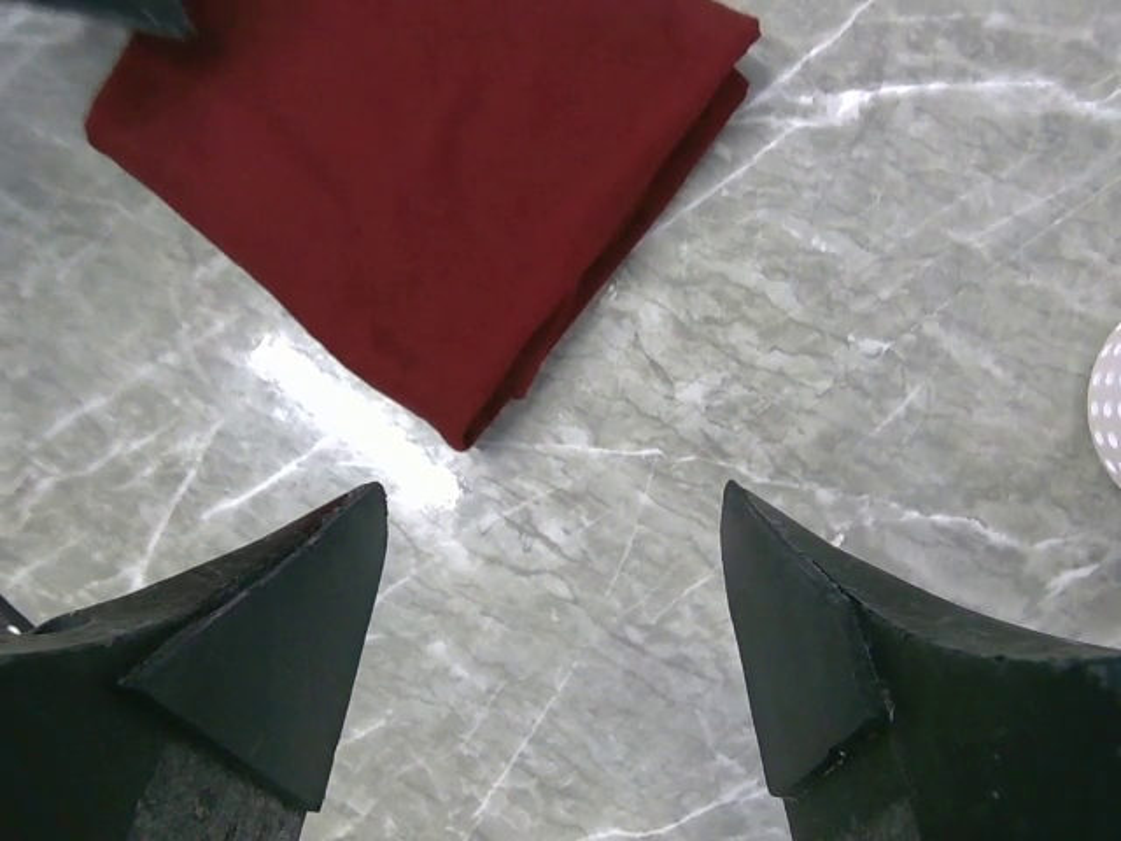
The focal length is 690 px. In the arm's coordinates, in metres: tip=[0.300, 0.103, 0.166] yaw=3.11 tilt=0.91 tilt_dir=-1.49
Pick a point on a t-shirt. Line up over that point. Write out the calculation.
T-shirt: pixel (421, 176)
Where the gripper would land: (619, 467)
Gap right in the image ≈ -0.089 m
Gap up in the image ≈ 0.133 m
Image right, in the arm's axes = (cos(yaw), sin(yaw)) = (cos(3.11), sin(3.11)) = (-1.000, 0.032)
Image up, in the arm's axes = (-sin(yaw), cos(yaw)) = (-0.032, -1.000)
Move = gap right × image right + gap up × image up = -0.089 × (-1.000, 0.032) + 0.133 × (-0.032, -1.000) = (0.085, -0.136) m
Target = tip + move = (0.300, 0.103) + (0.085, -0.136) = (0.385, -0.033) m
Length of the move = √(0.085² + (-0.136)²) = 0.160 m
Lined up before the move (within 0.02 m)? 0.160 ≥ 0.02, so no
